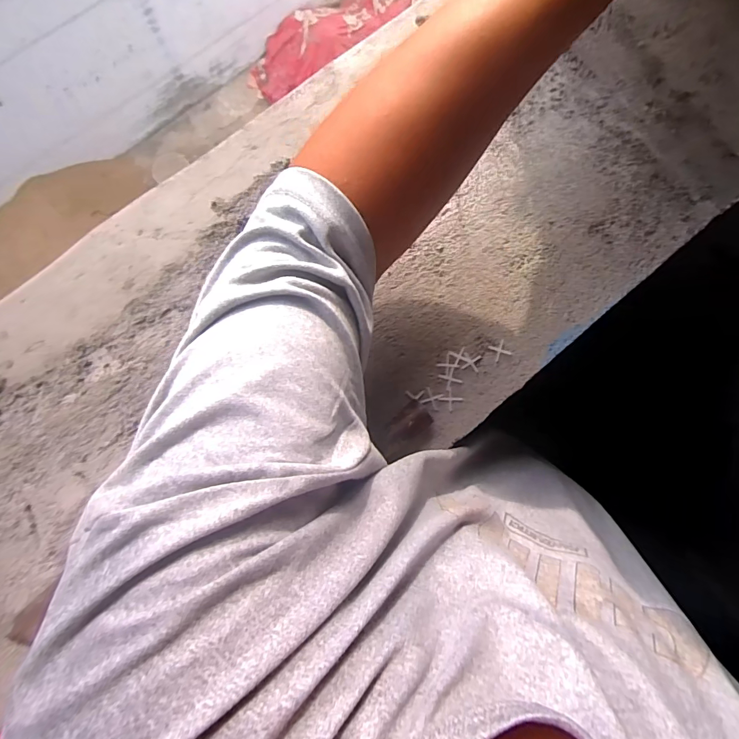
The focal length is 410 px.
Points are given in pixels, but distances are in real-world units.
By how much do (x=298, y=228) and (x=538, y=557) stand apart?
0.314 metres

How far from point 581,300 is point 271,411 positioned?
32.7 centimetres

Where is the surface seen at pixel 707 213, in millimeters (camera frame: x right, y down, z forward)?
(335, -154, 406)

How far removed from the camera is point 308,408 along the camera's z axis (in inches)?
8.51

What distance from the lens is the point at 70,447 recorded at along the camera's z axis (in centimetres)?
36.5

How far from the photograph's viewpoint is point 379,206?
0.258 metres

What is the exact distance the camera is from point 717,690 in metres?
0.248

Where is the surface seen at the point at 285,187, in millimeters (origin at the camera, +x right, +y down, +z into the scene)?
(-52, -111, 252)

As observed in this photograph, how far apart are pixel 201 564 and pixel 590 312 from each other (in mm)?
382

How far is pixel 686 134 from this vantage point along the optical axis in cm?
39.2

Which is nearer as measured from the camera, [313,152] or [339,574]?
[339,574]

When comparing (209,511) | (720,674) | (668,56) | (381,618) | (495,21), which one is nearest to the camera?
(209,511)

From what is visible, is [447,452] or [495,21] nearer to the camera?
[495,21]

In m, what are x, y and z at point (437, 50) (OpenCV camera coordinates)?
(0.038, -0.179, 0.231)

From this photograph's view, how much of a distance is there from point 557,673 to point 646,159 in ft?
1.502

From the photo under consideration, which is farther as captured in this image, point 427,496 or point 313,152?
point 427,496

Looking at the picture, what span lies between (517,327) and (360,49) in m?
0.328

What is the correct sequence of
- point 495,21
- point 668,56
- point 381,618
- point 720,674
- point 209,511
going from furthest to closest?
point 668,56, point 720,674, point 495,21, point 381,618, point 209,511

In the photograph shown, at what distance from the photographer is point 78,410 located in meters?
0.368

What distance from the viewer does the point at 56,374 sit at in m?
0.375

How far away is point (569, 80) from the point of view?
427mm

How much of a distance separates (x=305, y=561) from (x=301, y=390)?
0.082m

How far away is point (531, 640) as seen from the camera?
0.218 meters
